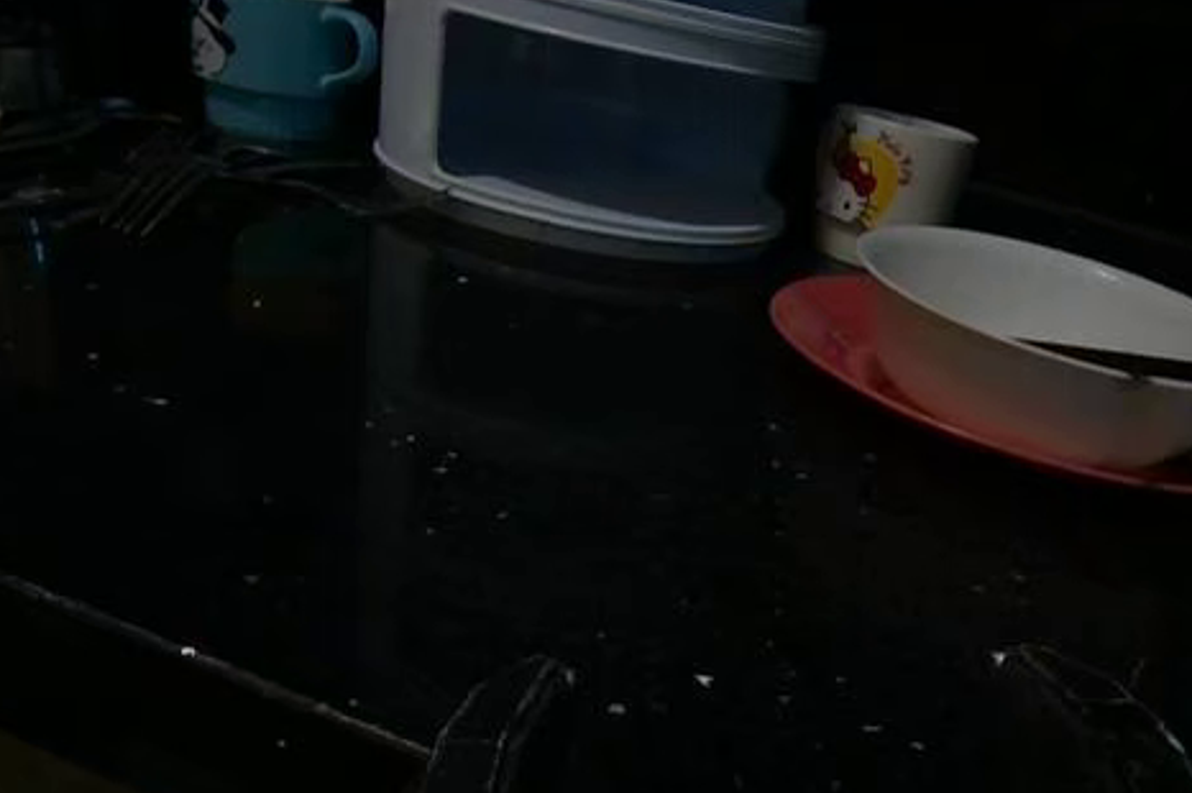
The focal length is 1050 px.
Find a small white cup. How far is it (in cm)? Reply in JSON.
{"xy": [886, 164], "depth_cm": 58.6}
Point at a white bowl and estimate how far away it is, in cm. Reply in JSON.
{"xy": [960, 292], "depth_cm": 47.1}
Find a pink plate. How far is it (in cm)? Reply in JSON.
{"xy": [824, 315], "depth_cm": 46.0}
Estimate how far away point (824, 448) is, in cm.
36.0
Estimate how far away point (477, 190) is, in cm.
52.3
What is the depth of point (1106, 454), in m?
0.37
